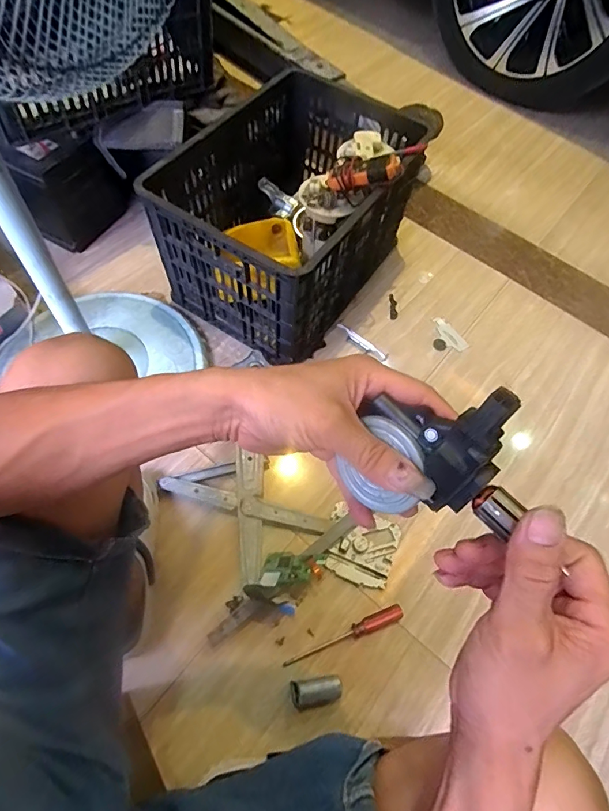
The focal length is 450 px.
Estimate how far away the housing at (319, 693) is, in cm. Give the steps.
Opposite edges: (290, 697), (342, 689)
Actual size across the view ≈ 7.8 cm
Size in pixels = √((342 − 290)² + (697 − 689)²) = 53 px
Depth = focal length × actual size / size in pixels = 450 × 7.8 / 53 = 66.2 cm
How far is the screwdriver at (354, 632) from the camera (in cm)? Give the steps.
Opposite edges: (282, 666), (402, 610)
Actual size across the view ≈ 20.5 cm
Size in pixels = √((402 − 282)² + (666 − 610)²) = 132 px
Depth = focal length × actual size / size in pixels = 450 × 20.5 / 132 = 69.9 cm
